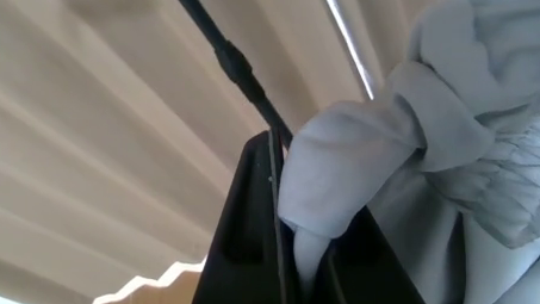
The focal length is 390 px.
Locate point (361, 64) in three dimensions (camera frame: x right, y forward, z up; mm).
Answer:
(194, 833, 184)

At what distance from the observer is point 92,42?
0.71 meters

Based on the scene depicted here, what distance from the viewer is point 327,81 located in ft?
2.87

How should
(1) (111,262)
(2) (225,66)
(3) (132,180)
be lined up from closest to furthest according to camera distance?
(2) (225,66) → (3) (132,180) → (1) (111,262)

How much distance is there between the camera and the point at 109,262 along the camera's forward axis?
1.30m

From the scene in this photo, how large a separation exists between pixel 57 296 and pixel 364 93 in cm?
131.1

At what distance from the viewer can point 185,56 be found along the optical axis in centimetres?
79.7

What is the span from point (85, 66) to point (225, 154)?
0.39 m

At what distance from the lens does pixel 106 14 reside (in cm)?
68.5

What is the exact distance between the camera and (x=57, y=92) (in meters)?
0.78

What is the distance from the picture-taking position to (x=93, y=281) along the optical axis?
1384 mm

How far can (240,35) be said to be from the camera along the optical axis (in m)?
0.77

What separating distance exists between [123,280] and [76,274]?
17.0 centimetres

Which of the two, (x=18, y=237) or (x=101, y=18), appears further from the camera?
(x=18, y=237)

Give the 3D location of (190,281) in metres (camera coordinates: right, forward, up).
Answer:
(-0.295, 1.411, -0.482)

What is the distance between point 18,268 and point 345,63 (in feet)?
3.97

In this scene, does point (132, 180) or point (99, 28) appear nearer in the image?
point (99, 28)

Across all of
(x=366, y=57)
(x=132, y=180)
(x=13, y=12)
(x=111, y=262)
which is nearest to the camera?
(x=13, y=12)

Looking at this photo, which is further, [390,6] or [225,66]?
[390,6]

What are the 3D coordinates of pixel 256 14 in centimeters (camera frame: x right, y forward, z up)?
(-2.6, 76.8, 27.0)

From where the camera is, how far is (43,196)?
98.1 centimetres

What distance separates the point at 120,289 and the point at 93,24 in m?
1.12

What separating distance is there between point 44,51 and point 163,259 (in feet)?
2.80
